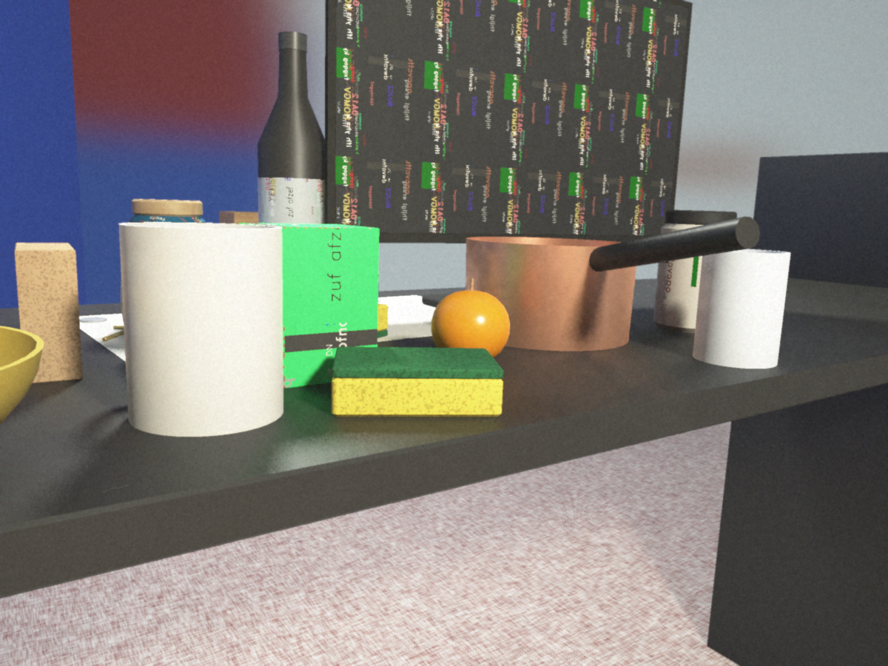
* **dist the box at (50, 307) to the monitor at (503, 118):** 22.0 inches
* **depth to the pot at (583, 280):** 24.7 inches
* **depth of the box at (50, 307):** 18.5 inches
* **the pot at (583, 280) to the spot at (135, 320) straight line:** 15.2 inches
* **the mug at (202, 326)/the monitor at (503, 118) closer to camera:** the mug
